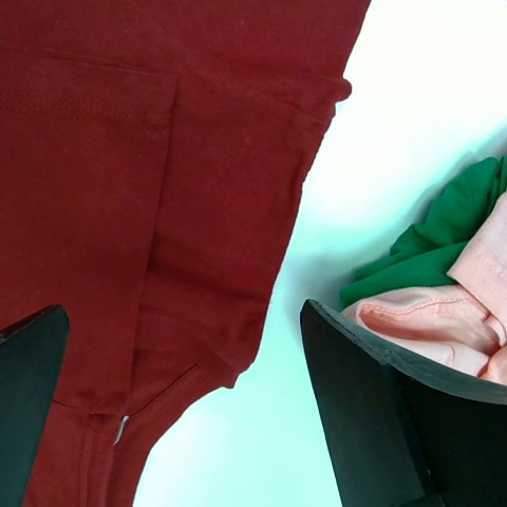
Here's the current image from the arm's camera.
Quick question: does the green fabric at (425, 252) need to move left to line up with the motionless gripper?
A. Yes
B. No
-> A
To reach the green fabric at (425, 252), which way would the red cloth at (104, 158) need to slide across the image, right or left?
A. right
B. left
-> A
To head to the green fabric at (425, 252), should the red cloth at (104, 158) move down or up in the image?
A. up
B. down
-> B
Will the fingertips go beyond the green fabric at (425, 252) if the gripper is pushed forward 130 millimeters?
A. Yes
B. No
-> A
